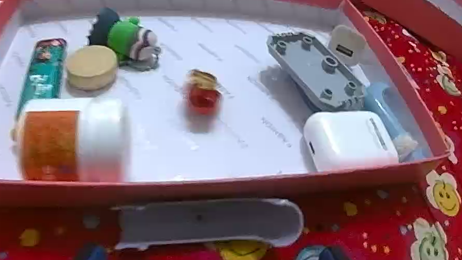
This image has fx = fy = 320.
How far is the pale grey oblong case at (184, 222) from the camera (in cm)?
13.6
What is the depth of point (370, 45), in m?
0.22
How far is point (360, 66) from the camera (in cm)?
23.5
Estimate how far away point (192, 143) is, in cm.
16.3
